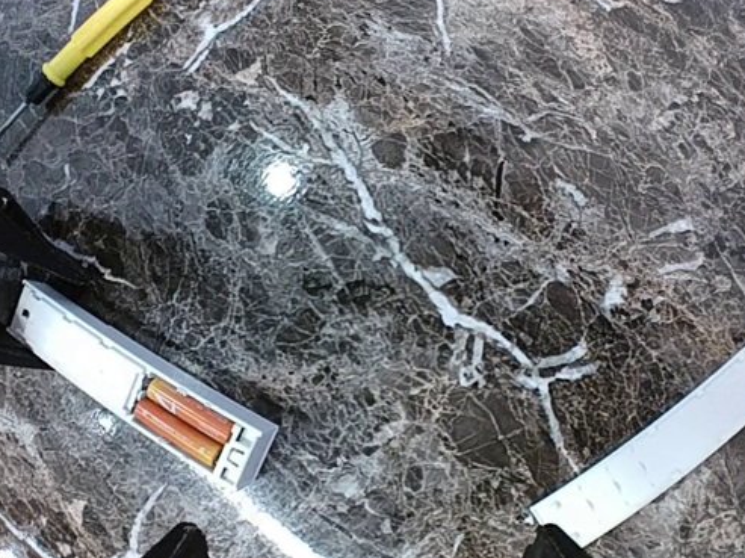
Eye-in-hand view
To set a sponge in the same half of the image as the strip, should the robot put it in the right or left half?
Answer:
right
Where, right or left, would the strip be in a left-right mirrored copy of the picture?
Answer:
left
